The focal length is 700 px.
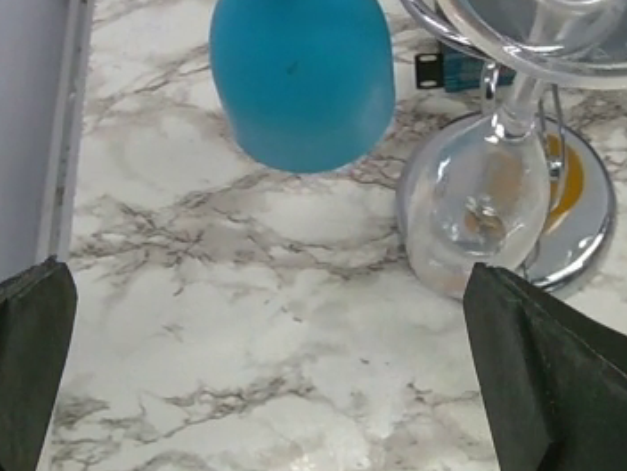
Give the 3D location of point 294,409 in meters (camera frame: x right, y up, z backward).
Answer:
(-0.012, -0.112, -0.460)

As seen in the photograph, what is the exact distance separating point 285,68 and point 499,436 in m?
0.171

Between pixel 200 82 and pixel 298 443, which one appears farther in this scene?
pixel 200 82

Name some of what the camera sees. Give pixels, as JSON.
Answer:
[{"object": "blue wine glass", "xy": [294, 50]}, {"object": "clear wine glass", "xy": [508, 184]}]

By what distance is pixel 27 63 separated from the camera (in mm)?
614

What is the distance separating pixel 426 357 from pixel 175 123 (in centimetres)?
27.6

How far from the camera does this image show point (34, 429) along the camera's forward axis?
12.6cm

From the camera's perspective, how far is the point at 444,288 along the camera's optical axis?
0.463 meters

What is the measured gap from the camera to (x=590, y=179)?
18.63 inches

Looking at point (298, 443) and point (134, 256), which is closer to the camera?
point (298, 443)

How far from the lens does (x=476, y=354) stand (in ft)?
0.472

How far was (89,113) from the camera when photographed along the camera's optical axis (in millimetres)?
590

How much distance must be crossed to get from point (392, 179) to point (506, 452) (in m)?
0.398

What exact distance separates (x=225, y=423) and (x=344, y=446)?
8.0cm

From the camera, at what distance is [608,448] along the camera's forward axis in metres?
0.085

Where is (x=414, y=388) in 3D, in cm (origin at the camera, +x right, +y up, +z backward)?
(6.4, -9.6, -45.3)

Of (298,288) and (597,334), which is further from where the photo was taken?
(298,288)

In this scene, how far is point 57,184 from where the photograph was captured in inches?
23.06
